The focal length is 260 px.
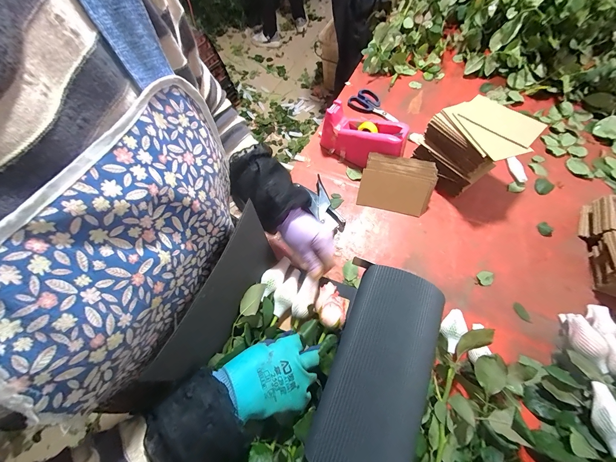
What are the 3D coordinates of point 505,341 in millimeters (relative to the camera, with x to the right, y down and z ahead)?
(337, 189, 444)

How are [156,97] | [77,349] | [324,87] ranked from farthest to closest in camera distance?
[324,87], [156,97], [77,349]

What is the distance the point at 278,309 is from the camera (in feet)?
1.322

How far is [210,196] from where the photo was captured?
0.261 m

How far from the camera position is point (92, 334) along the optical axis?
169 mm

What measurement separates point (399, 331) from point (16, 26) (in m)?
0.366

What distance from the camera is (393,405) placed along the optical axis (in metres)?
0.260

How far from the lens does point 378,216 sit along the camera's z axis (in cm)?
56.2

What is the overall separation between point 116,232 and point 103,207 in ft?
0.075

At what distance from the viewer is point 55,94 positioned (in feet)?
0.500

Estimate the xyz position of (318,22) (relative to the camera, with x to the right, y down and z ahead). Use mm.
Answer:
(89, -1734, 2168)

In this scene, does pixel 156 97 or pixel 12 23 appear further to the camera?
pixel 156 97

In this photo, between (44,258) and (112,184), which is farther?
(112,184)

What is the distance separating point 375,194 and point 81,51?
498 mm

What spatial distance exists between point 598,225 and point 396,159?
39.5cm

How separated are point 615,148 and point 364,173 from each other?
23.88 inches

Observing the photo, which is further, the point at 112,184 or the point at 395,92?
the point at 395,92

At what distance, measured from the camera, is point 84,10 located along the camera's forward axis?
164 mm

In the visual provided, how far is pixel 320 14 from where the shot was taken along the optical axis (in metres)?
2.248

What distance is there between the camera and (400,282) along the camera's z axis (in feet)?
1.003

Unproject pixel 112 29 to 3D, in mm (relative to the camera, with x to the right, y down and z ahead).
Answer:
(-132, -136, 176)

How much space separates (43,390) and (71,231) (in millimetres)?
92

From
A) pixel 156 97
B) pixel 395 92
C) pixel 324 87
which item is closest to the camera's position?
pixel 156 97
